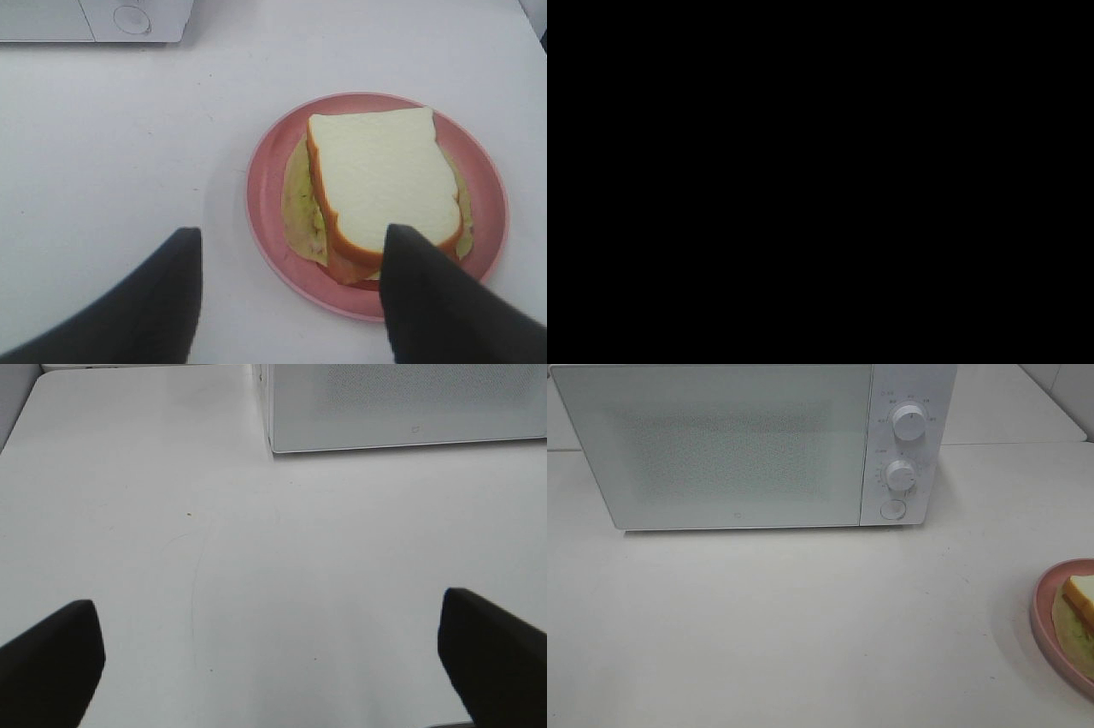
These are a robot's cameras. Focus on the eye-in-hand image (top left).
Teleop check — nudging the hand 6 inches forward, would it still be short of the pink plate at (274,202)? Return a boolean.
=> true
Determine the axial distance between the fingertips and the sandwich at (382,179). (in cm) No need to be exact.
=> 22 centimetres
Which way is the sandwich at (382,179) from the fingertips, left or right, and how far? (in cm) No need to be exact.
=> right: 7 centimetres
